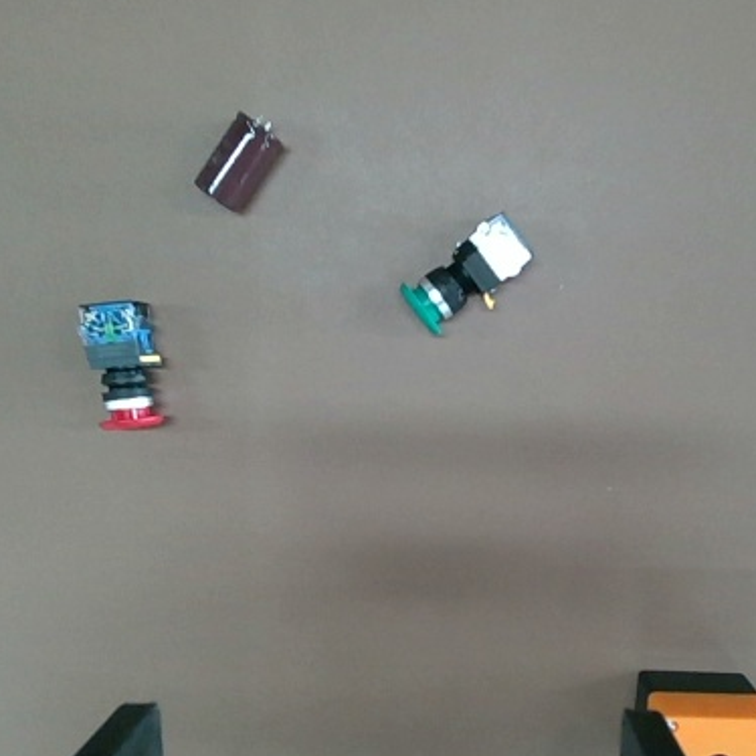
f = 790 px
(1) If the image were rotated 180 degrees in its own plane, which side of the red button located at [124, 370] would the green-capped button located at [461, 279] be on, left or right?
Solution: left
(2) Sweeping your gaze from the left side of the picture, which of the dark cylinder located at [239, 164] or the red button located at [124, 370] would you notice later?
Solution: the dark cylinder
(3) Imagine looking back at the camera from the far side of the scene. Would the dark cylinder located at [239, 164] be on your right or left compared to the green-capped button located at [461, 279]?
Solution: right
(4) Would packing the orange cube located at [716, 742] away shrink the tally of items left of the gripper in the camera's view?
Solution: no
